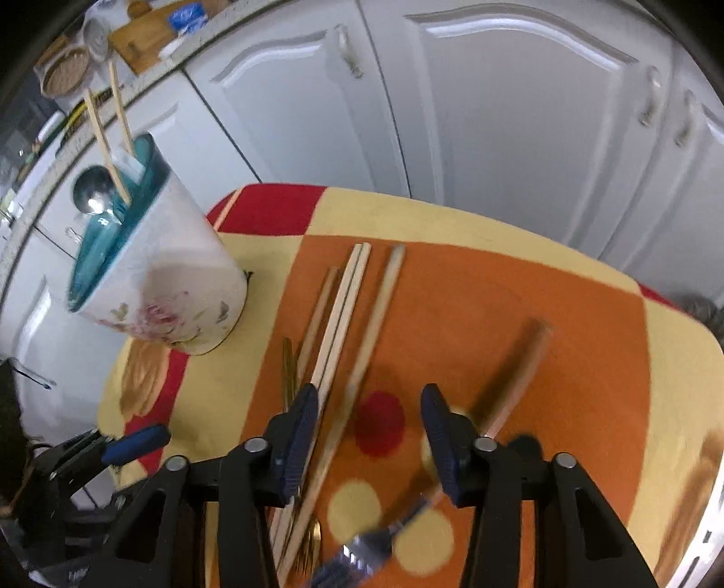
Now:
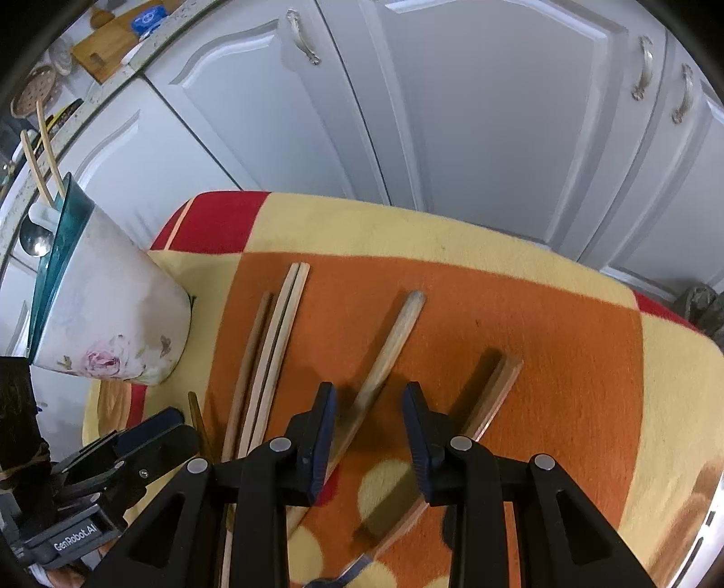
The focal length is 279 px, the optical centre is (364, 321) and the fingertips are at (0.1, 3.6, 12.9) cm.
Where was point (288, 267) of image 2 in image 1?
[351, 247]
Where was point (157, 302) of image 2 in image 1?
[221, 267]
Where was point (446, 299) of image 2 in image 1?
[490, 279]
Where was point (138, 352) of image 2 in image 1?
[197, 313]
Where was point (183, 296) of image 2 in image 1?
[240, 270]
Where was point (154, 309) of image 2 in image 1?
[218, 273]
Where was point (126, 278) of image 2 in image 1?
[198, 238]
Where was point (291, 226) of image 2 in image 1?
[351, 216]
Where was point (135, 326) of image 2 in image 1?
[200, 286]
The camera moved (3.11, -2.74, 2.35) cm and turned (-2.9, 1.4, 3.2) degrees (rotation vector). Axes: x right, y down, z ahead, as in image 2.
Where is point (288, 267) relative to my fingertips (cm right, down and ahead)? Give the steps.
In image 1: (351, 247)
Lens distortion: too large to triangulate
Depth ≈ 17.2 cm
Right of the camera ≈ -4.9 cm
Down from the camera ≈ -3.4 cm
From the fingertips = (right, down, depth) - fingertips = (-4.9, -3.4, 17.2) - (0.1, 3.6, 12.9) = (-5.0, -7.0, 4.3) cm
Between the fingers? no
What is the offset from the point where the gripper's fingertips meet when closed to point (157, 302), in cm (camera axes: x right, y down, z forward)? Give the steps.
In image 1: (221, 267)
Lens distortion: too large to triangulate
Depth ≈ 15.1 cm
Right of the camera ≈ -14.1 cm
Down from the camera ≈ -1.3 cm
From the fingertips = (right, down, depth) - fingertips = (-14.1, -1.3, 15.1) - (0.1, 3.6, 12.9) = (-14.2, -4.9, 2.2) cm
Between the fingers? no
